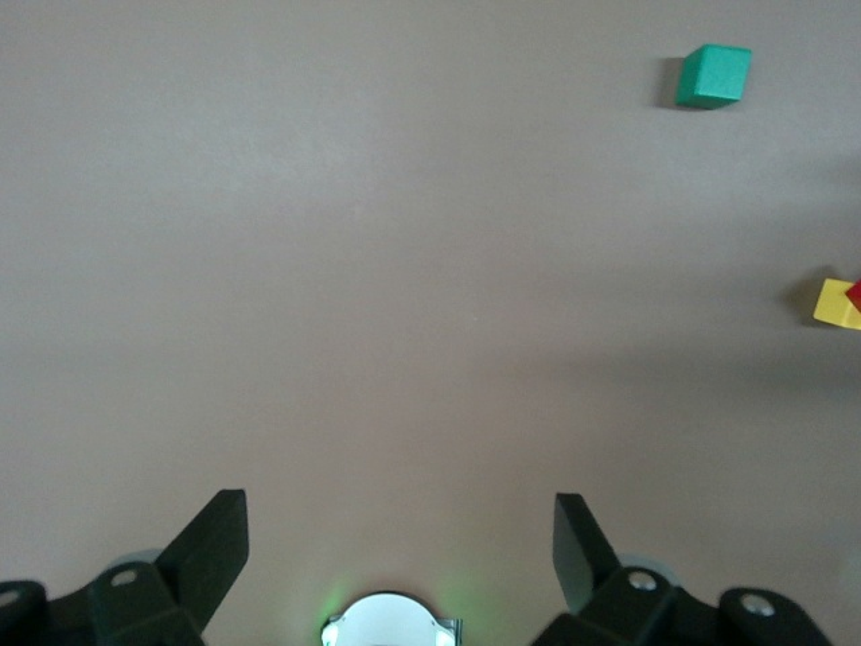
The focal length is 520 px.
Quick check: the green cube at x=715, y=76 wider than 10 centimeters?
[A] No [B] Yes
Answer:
A
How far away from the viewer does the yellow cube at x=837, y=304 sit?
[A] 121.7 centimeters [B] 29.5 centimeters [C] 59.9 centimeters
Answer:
C
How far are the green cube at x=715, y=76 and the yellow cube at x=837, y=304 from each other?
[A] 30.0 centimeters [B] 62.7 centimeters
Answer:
A
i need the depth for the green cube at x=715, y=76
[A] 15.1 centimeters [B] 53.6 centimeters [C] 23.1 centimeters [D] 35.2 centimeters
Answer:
B
